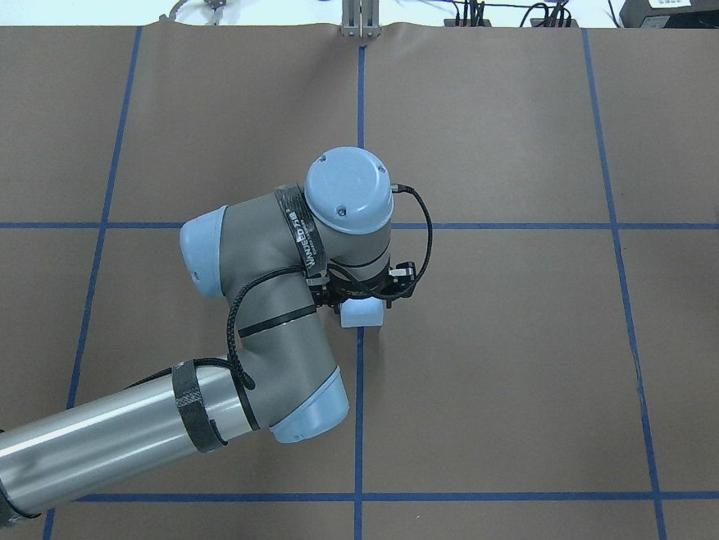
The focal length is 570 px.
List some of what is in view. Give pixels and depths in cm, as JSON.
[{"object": "aluminium frame post", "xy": [360, 18], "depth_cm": 99.2}]
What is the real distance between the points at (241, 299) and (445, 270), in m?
0.449
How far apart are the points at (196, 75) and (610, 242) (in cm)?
74.9
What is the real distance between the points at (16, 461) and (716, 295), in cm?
90.7
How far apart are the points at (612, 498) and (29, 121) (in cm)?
107.6
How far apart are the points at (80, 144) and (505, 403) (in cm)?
79.0
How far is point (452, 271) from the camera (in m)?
0.871
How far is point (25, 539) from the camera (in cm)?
73.4
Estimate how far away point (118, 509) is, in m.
0.746
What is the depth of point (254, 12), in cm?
119.4
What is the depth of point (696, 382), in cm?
81.7
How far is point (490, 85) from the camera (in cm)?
99.5
